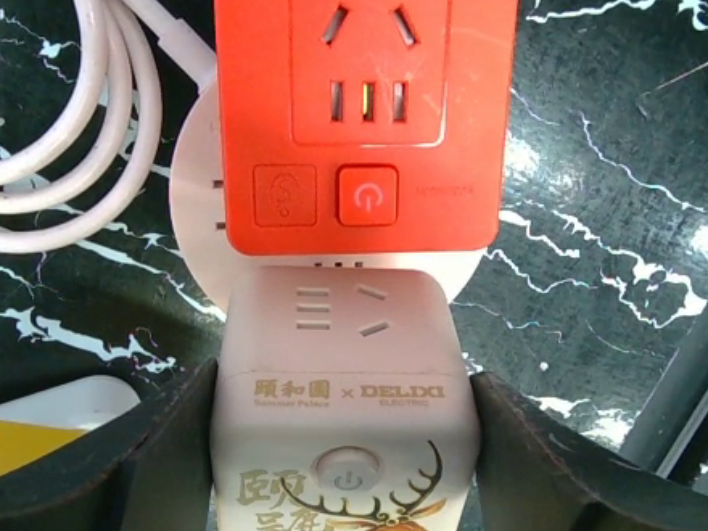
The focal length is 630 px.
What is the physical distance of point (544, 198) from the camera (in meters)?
0.231

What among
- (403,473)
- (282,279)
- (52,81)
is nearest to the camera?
(403,473)

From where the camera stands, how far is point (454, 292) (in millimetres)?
205

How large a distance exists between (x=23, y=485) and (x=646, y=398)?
255mm

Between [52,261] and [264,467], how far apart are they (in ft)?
0.437

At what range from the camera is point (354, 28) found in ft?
0.401

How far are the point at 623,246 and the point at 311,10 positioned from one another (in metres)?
0.170

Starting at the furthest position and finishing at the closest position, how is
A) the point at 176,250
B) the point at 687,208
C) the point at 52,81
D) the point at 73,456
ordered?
the point at 687,208 > the point at 176,250 > the point at 52,81 > the point at 73,456

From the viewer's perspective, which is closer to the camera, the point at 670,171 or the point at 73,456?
the point at 73,456

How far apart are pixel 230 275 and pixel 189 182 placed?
1.20 inches

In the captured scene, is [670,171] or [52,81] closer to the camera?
[52,81]

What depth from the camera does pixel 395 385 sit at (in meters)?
0.127

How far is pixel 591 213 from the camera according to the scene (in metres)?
0.236

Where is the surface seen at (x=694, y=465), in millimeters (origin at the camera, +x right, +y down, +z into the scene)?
(157, 92, 281)

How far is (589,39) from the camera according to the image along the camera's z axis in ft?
0.709

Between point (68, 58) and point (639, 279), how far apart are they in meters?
0.219

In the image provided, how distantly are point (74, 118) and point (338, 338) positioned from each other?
111 mm

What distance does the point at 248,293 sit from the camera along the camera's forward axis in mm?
150

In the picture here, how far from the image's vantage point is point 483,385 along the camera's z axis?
12.6 centimetres

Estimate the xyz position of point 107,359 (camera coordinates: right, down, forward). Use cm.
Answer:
(-9.0, 3.4, 22.8)

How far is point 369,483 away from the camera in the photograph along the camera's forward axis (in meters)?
0.125

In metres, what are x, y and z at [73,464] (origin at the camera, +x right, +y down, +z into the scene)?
(-0.037, 0.026, 0.082)

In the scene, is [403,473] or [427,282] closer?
[403,473]
